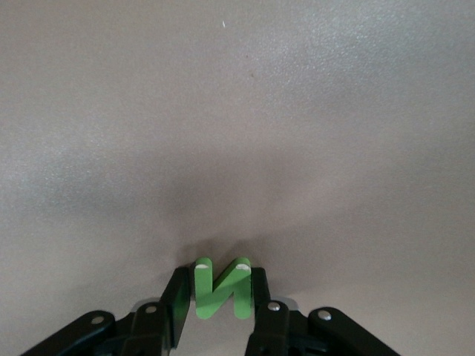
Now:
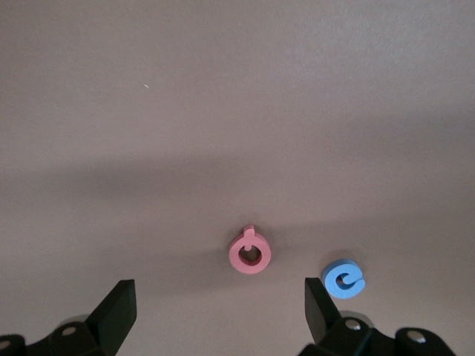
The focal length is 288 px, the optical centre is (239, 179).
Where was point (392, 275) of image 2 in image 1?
out of view
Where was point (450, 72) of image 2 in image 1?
out of view
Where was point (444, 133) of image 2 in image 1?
out of view
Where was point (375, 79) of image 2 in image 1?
[414, 283]
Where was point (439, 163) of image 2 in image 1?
out of view
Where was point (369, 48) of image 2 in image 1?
[399, 253]
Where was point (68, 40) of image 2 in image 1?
[36, 326]
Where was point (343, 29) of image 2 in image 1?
[361, 241]
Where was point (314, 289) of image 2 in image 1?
on the gripper
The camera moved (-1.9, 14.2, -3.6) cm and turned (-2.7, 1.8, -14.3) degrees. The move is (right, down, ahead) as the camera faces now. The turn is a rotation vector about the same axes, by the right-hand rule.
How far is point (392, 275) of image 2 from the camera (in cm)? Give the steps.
In image 1: out of view, so can't triangulate
Depth: about 23.5 cm
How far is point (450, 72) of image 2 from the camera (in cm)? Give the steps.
In image 1: out of view, so can't triangulate
Depth: about 19.8 cm
